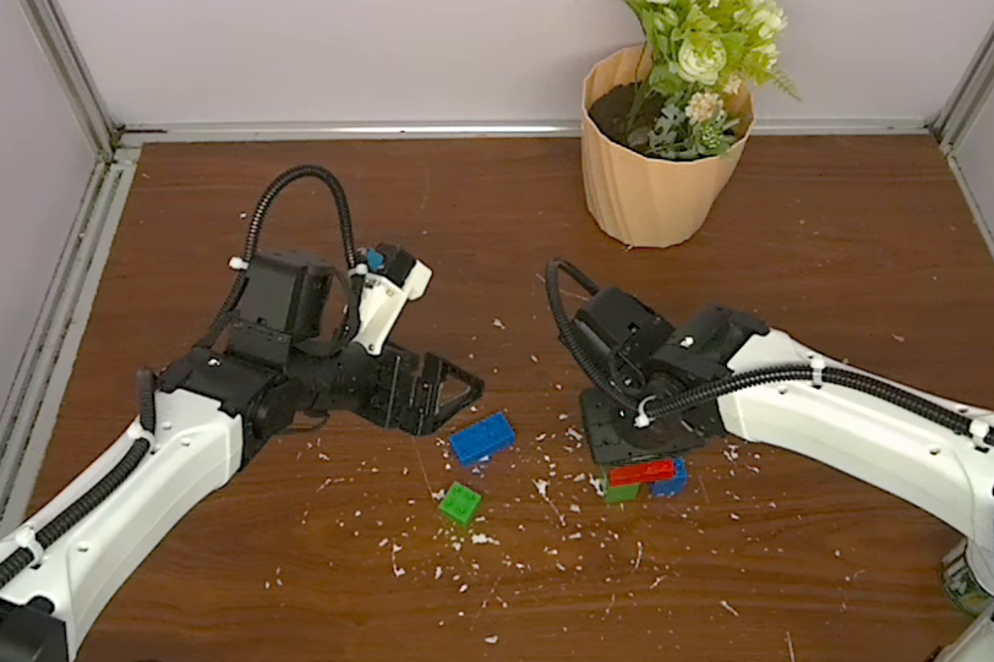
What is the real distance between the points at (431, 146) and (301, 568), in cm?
58.4
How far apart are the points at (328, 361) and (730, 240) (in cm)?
60.4
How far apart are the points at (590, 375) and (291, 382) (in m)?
0.221
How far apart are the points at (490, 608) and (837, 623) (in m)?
0.323
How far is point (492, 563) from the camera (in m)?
0.862
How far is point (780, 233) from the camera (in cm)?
112.6
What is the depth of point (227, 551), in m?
0.877
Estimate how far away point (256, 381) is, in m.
0.614
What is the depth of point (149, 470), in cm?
52.8
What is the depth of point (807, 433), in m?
0.549
